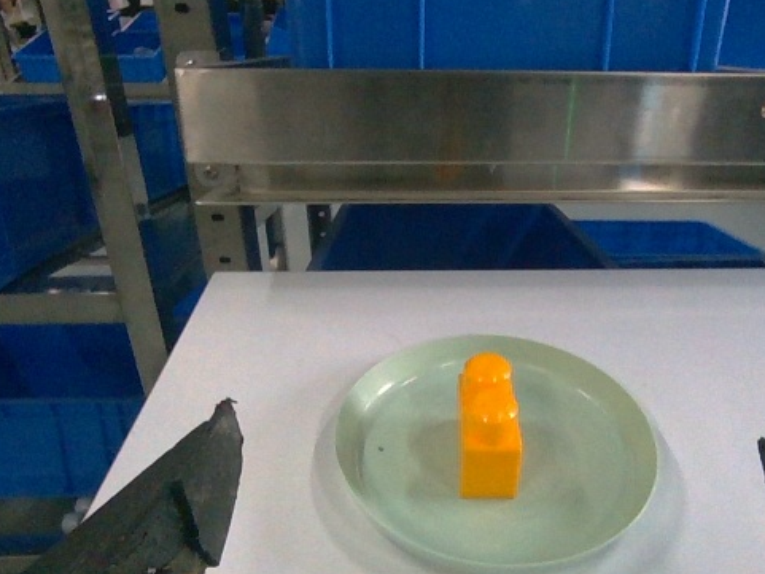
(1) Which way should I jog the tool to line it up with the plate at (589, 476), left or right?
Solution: Right, judging by the image.
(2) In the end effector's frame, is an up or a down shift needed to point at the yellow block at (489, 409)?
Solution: The gripper should go down.
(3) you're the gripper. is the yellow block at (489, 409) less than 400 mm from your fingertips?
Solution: yes
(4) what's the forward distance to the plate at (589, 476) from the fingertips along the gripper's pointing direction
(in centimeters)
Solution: The plate at (589, 476): 18.2 cm.
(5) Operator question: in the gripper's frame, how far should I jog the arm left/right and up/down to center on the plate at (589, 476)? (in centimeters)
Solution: It's 7.6 cm to the right and 19.6 cm down.
